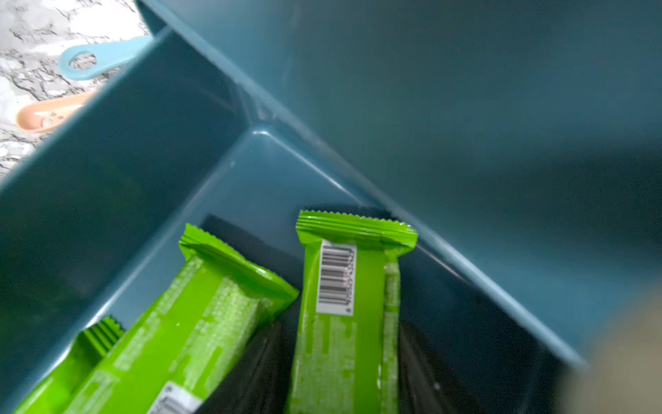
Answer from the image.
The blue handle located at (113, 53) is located 25.6 cm from the end effector's fingertips.
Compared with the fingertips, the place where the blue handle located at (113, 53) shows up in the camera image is higher.
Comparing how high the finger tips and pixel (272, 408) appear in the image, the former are higher.
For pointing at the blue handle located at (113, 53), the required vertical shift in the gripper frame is up.
